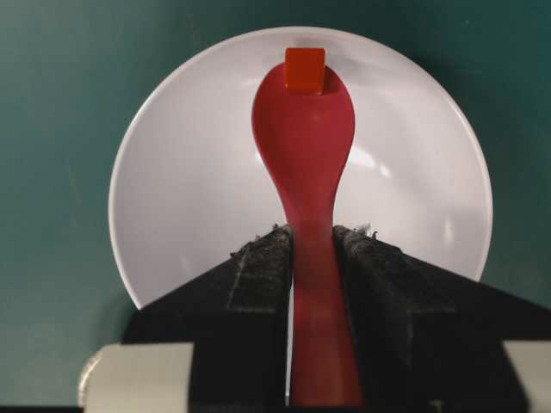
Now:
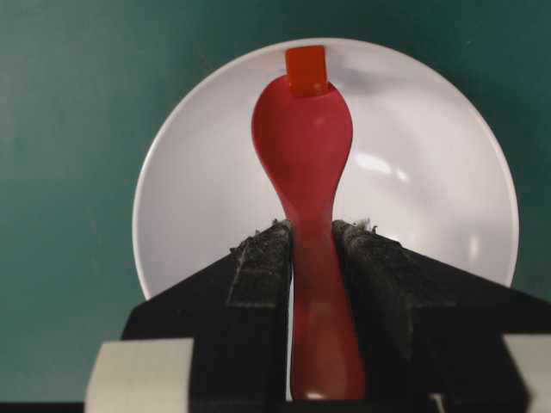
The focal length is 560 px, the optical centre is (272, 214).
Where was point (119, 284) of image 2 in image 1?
[96, 245]
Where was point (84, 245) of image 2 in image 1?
[62, 205]
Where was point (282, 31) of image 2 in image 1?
out of view
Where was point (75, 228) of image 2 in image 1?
[52, 188]
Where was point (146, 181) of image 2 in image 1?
[124, 160]
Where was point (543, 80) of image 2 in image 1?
[533, 66]
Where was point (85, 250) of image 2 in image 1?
[63, 211]
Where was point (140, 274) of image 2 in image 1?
[117, 254]
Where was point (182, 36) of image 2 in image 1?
out of view
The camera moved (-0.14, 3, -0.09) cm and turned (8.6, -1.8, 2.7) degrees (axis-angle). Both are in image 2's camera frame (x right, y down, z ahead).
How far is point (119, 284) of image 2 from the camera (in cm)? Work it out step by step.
Match in image 1: (96, 245)
Lens distortion: small
With the camera's turn undone = (96, 245) rotated by (-8.6, 1.8, -2.7) degrees = (115, 338)
Disparity in y = 338 - 284 = 54 px
Pixels from centre = 338 - 214 = 124 px
Depth = (focal length · move down - pixels from centre · move ahead) / disparity = (560 · 3 - 124 · (-0.09)) / 54 = (1680 - (-11.16)) / 54 = 1691.16 / 54 = 31.3 cm
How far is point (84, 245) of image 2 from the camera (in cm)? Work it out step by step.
Match in image 1: (62, 205)
Lens distortion: small
With the camera's turn undone = (62, 205) rotated by (-8.6, 1.8, -2.7) degrees = (82, 299)
Disparity in y = 299 - 245 = 54 px
Pixels from centre = 299 - 214 = 85 px
Depth = (focal length · move down - pixels from centre · move ahead) / disparity = (560 · 3 - 85 · (-0.09)) / 54 = (1680 - (-7.65)) / 54 = 1687.65 / 54 = 31.3 cm
